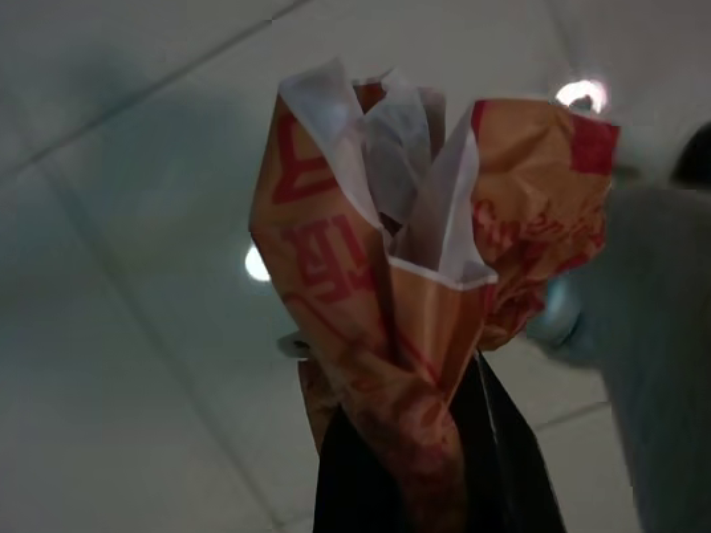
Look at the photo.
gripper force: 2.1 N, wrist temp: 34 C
**Are the camera and the spot at (x=362, y=367) less than 40 mm apart? Yes or no?**
No.

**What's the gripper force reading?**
2.1 N

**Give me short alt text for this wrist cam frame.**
A crumpled orange and red paper wrapper with a white inside, held up in front of a dim, tiled surface with bright spots of light.

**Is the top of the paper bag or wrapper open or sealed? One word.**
Open

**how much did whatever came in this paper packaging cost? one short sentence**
The photo can't tell us what it cost.

**Camera-to-spot at (x=520, y=182) range? Answer in a sentence.**
The spot at (x=520, y=182) sits 75 mm from the camera.

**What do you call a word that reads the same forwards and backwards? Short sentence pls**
It's called a palindrome.

